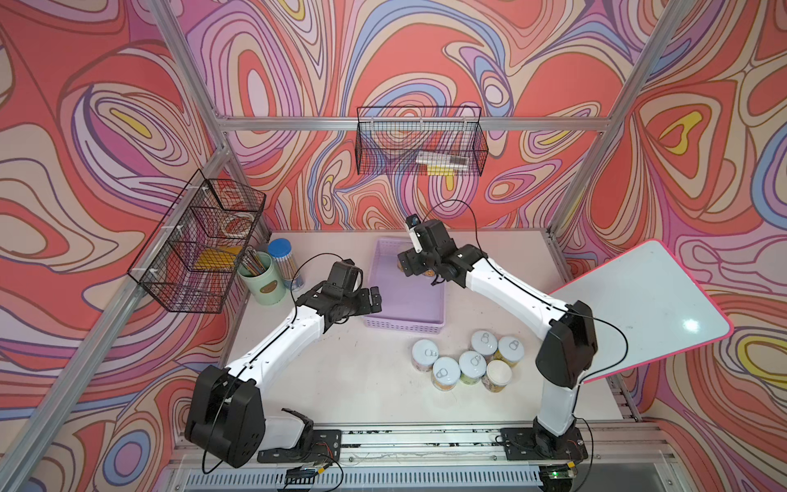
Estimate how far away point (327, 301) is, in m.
0.602
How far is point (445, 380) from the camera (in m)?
0.810
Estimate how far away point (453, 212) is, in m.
1.203
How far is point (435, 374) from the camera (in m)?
0.809
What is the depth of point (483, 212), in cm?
120.0
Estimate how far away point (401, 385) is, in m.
0.850
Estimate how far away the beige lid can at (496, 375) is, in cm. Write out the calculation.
True span ~ 8.8 cm
Edge pixels: (489, 390), (504, 360)
Span in the image = sqrt((504 - 489)**2 + (390 - 360)**2) = 34 px
Focal length ~ 300 px
Depth = focal length * true span / span in the image = 300 * 8.8 / 34 = 77.6 cm
